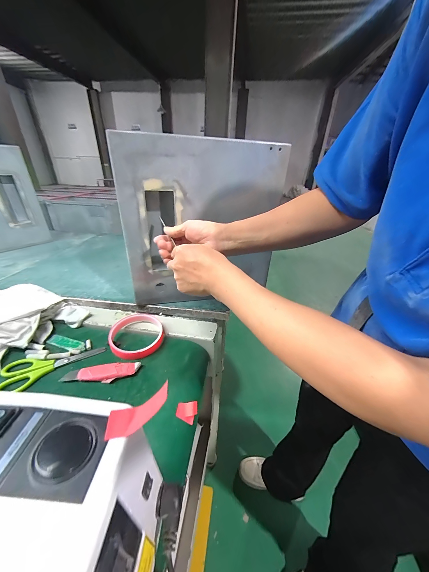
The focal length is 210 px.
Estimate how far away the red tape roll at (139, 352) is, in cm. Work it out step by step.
Opposite edges: (108, 335), (164, 335)
Physical size ≈ 9.7 cm
Apparent size = 164 − 108 = 56 px
Depth = focal length × physical size / apparent size = 210 × 9.7 / 56 = 36.4 cm
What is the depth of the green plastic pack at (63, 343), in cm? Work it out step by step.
Opposite edges: (47, 339), (84, 349)
Physical size ≈ 6.4 cm
Apparent size = √((84 − 47)² + (349 − 339)²) = 38 px
Depth = focal length × physical size / apparent size = 210 × 6.4 / 38 = 35.4 cm
